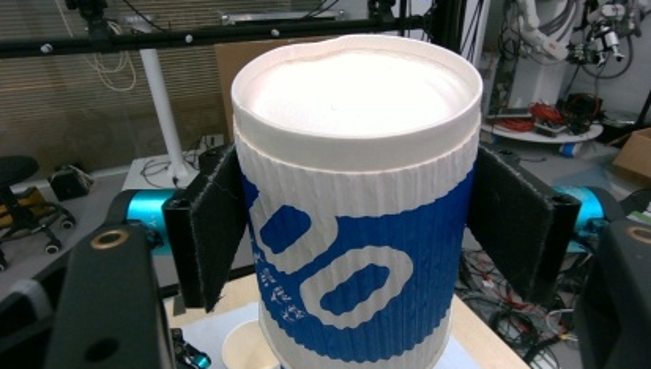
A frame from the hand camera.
Q: Nearer to camera: the surface at (591, 114), or the surface at (182, 164)? Format: JSON
A: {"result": "surface at (182, 164)"}
Q: What's the camera's distance to the surface at (502, 139)? Measure in m. Format: JSON
A: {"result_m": 2.67}
Q: What is the distance between the camera and the surface at (188, 324)? Measure in m. Format: JSON
A: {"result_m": 0.55}
